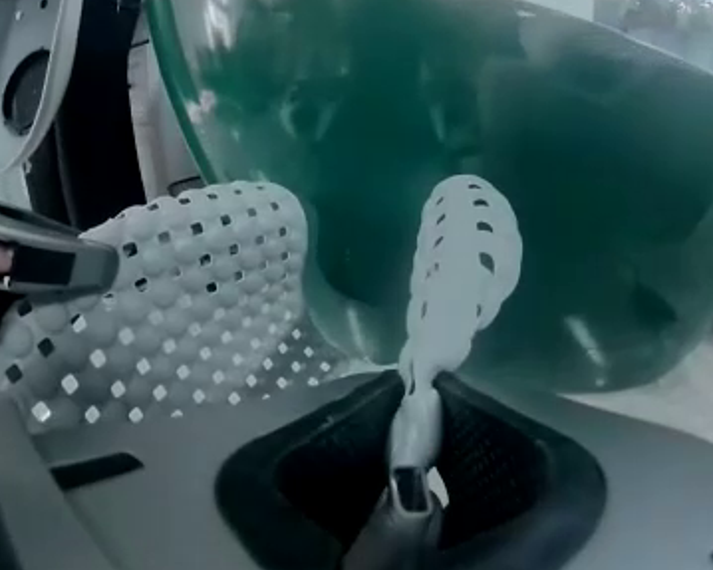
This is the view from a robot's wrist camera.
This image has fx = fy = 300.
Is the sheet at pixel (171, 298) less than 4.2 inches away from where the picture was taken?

No

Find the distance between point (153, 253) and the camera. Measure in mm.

227 millimetres

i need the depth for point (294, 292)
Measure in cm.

35.6 centimetres

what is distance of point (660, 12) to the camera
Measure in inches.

15.0 inches

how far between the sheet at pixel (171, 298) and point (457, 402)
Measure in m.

0.247 metres

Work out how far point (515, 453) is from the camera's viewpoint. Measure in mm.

65 millimetres

